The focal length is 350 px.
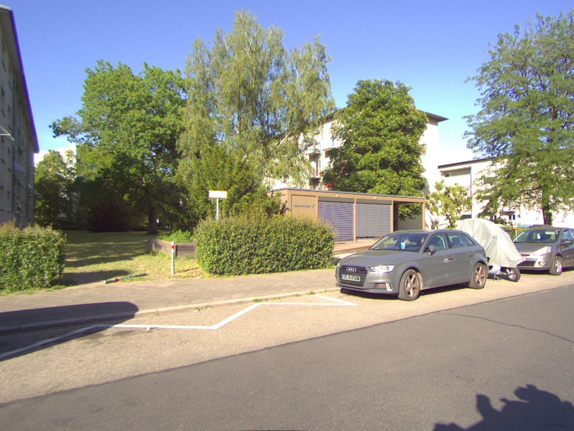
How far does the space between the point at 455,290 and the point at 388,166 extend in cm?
2147

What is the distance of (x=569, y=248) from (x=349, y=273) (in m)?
9.55

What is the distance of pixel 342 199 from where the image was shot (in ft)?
64.8

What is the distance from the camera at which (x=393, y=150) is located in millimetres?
27943

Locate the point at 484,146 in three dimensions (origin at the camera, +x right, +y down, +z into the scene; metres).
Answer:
(18.97, -6.37, 34.77)

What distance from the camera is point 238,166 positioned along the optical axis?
55.3 feet

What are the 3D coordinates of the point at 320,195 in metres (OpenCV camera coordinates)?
(1.76, -1.01, 18.86)

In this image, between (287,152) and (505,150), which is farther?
(505,150)

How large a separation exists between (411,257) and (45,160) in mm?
90628

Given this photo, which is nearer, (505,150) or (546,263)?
(546,263)

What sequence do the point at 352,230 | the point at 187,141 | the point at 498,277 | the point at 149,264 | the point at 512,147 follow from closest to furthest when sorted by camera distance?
1. the point at 498,277
2. the point at 149,264
3. the point at 352,230
4. the point at 187,141
5. the point at 512,147

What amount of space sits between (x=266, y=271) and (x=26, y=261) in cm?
600

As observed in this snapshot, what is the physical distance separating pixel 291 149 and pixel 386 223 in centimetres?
983

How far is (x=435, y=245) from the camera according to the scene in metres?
8.55

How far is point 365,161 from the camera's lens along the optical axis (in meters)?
28.7

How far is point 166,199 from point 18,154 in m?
21.9

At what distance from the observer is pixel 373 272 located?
23.5 feet

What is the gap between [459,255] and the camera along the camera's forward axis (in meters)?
8.31

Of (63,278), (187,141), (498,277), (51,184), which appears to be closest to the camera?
(63,278)

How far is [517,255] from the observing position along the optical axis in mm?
9935

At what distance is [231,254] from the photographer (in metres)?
10.2

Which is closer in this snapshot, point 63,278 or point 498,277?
point 63,278

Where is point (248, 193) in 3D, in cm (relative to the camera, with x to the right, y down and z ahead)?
(-193, -108, 1757)
